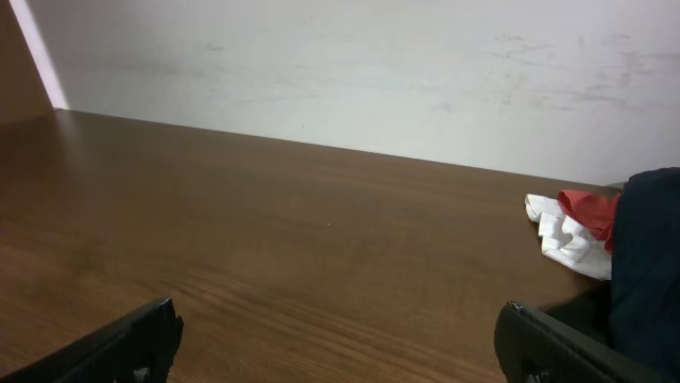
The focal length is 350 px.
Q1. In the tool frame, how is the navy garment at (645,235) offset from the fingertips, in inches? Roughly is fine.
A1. right by 11 inches, down by 4 inches, forward by 8 inches

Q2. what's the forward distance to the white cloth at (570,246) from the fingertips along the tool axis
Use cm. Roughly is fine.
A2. 25 centimetres

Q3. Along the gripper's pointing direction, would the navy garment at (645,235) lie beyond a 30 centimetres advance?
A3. no

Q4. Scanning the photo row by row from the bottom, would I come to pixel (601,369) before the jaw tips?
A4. yes

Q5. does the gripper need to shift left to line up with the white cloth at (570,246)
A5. no

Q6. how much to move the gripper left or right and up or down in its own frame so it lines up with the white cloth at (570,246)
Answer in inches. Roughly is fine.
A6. right by 10 inches, down by 6 inches

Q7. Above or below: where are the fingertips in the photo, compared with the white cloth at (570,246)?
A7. below

